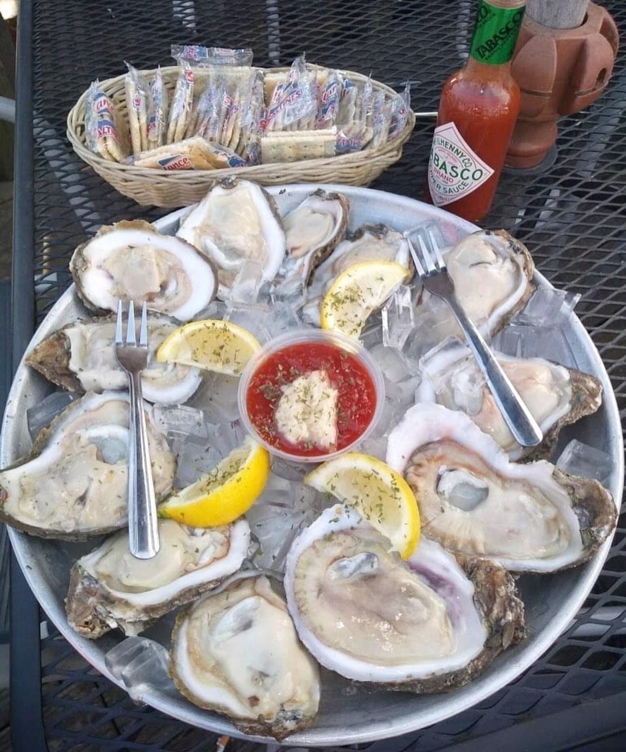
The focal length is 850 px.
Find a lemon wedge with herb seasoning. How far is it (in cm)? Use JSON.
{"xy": [372, 496], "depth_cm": 41.2}
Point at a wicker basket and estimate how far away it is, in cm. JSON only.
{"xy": [202, 180], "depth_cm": 53.4}
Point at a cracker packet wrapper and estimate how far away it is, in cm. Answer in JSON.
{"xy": [189, 156], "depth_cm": 54.1}
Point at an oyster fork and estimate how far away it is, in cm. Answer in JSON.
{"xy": [137, 438], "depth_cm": 43.0}
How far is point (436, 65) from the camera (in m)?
0.65
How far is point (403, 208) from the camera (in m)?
0.53
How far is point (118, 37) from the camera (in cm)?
67.4
